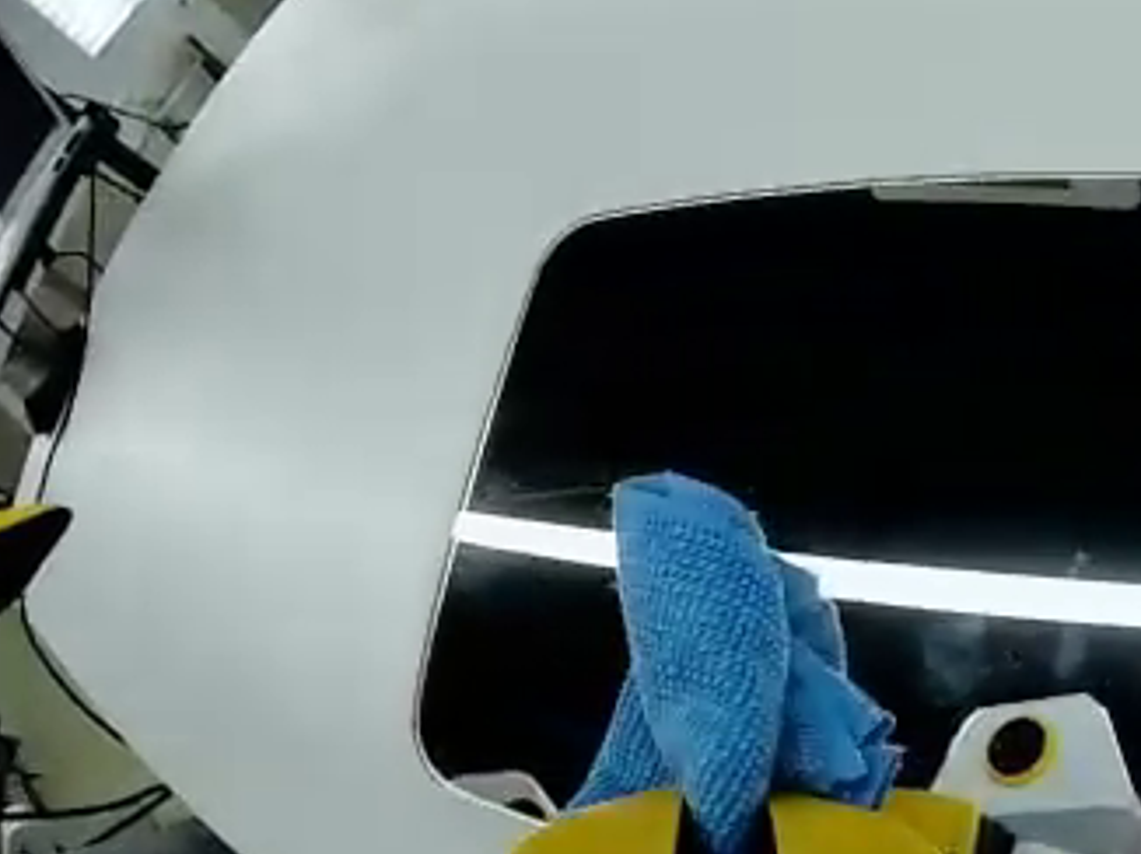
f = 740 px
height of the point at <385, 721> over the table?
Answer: ~0.0 cm
